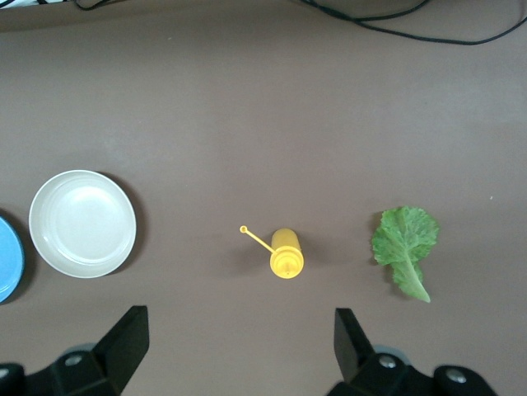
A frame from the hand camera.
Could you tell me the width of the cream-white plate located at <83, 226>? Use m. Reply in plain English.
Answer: The span of the cream-white plate located at <83, 226> from edge to edge is 0.193 meters.
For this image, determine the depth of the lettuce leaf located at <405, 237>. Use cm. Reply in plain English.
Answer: Seen from the camera, the lettuce leaf located at <405, 237> lies at a depth of 55.9 centimeters.
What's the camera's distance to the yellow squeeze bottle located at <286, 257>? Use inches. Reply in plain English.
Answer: The range from the camera to the yellow squeeze bottle located at <286, 257> is 17.4 inches.
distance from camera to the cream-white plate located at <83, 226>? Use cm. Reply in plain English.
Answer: The range from the camera to the cream-white plate located at <83, 226> is 59.1 centimeters.
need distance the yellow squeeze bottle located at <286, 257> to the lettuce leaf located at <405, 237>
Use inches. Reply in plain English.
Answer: The yellow squeeze bottle located at <286, 257> and the lettuce leaf located at <405, 237> are 9.8 inches apart.
